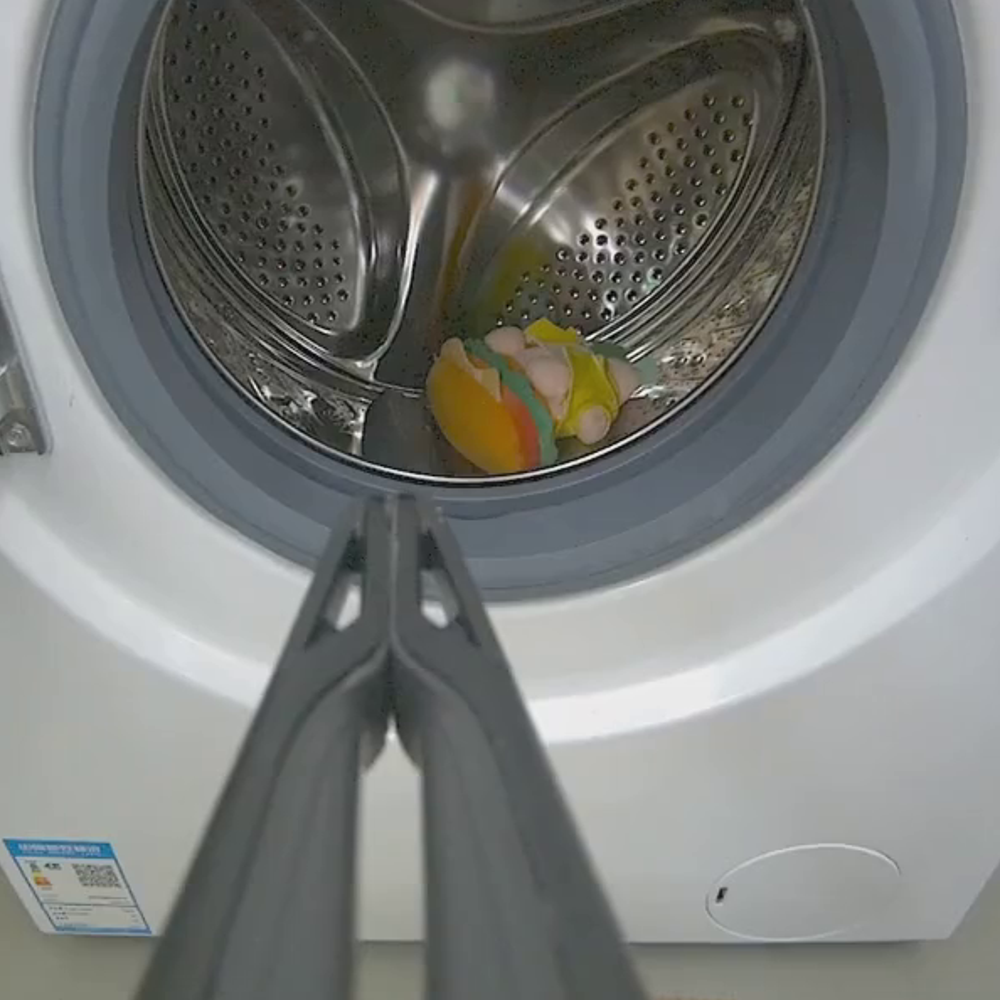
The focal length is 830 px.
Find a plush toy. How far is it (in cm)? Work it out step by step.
Location: (529, 389)
Edges: (436, 417), (636, 370)
Span in pixels = sqrt((636 - 436)^2 + (417 - 370)^2) = 205 px
Actual span: about 16.5 cm
Distance = focal length * actual span / span in pixels = 830 * 16.5 / 205 = 66.8 cm
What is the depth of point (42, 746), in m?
0.450
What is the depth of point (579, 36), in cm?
62.8
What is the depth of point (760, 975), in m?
0.543
